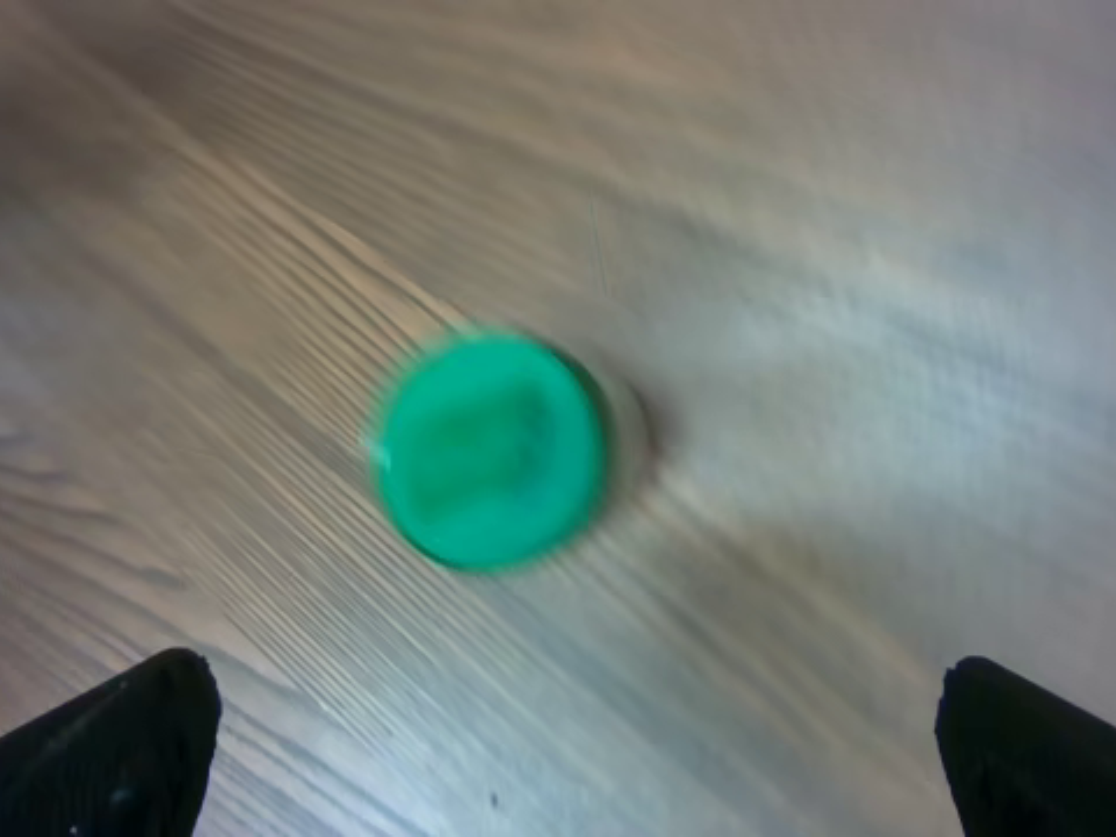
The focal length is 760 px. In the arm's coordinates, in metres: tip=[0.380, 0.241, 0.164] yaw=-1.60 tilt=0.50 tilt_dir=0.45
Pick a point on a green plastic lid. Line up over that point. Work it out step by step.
Green plastic lid: at (491, 442)
Spot straight below the gripper: (705, 520)
Error right in the image: about -0.049 m
Error up in the image: about 0.029 m
Image right, in the arm's axes = (cos(yaw), sin(yaw)) = (cos(-1.60), sin(-1.60)) = (-0.029, -1.000)
Image up, in the arm's axes = (-sin(yaw), cos(yaw)) = (1.000, -0.029)
Move = error right * image right + error up * image up = -0.049 * (-0.029, -1.000) + 0.029 * (1.000, -0.029) = (0.030, 0.048) m
Goal = tip + move = (0.380, 0.241) + (0.030, 0.048) = (0.410, 0.289) m
Length of the move = sqrt(0.030^2 + 0.048^2) = 0.057 m
Already lined up (within 0.02 m)? 0.057 >= 0.02, so no
